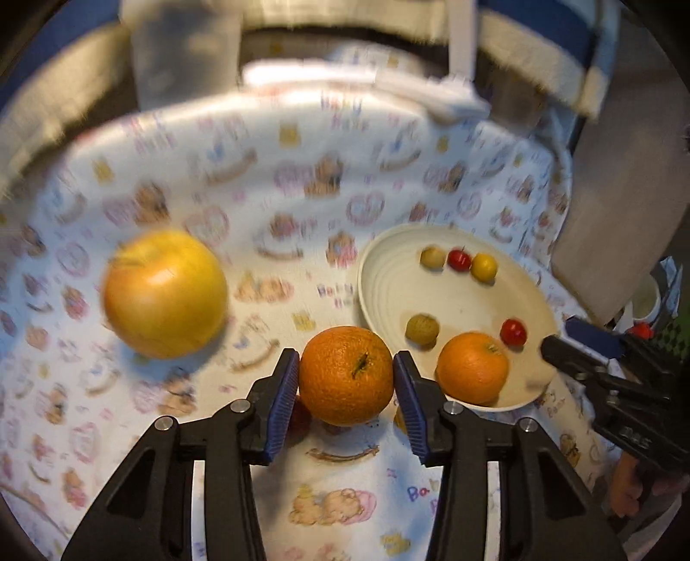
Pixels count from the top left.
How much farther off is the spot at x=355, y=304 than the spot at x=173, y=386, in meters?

Around 0.072 metres

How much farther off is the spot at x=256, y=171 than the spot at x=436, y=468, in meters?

Around 0.031 metres

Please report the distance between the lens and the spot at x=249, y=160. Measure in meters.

Around 0.154 metres

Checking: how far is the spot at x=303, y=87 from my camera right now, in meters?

Around 0.155 metres

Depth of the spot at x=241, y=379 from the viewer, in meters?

Around 0.160 metres

